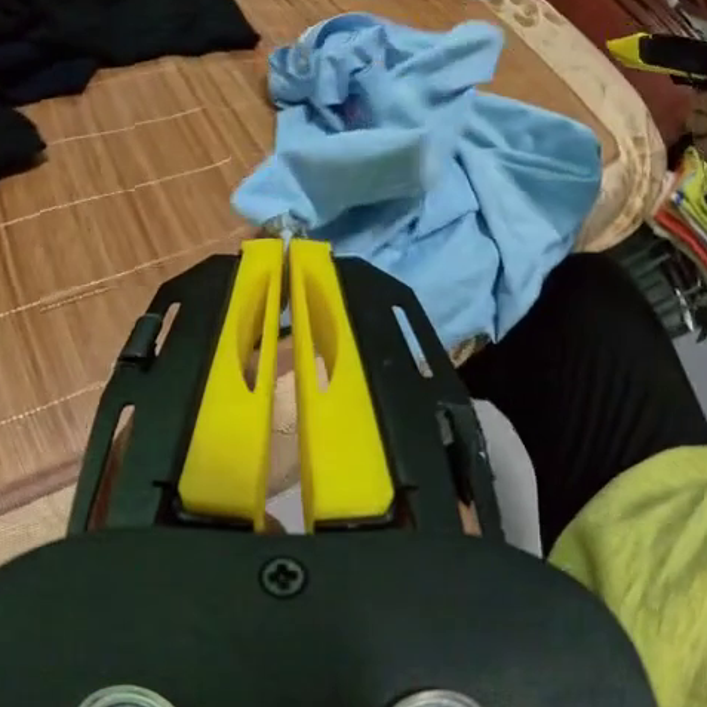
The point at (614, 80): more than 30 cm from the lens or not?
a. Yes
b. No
a
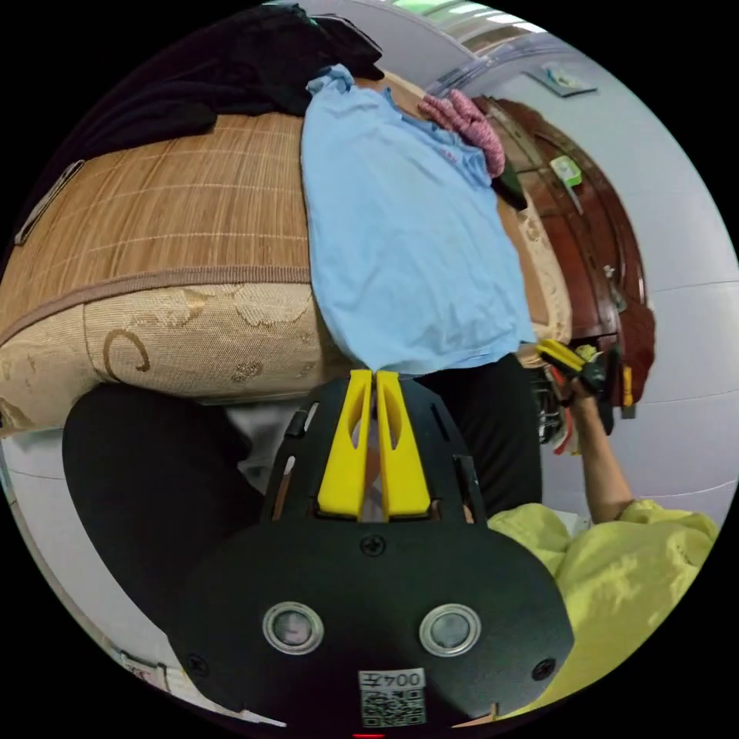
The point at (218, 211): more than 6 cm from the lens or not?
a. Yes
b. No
a
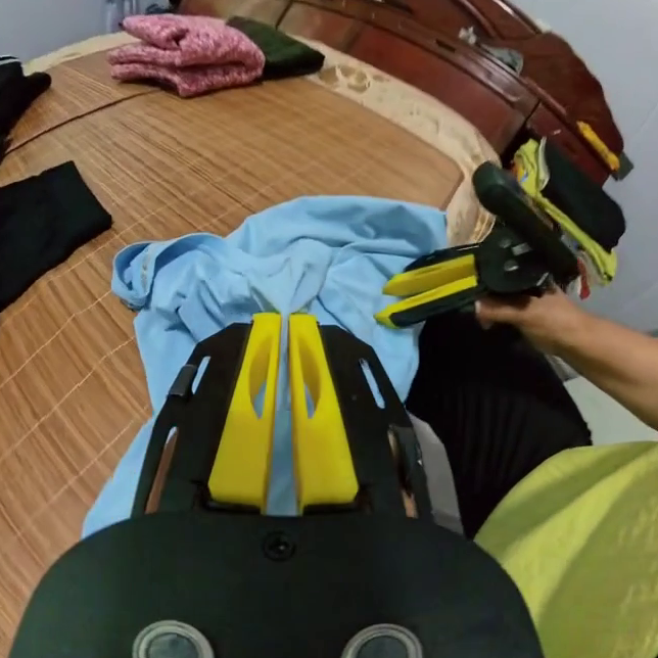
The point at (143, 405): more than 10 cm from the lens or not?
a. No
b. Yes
b
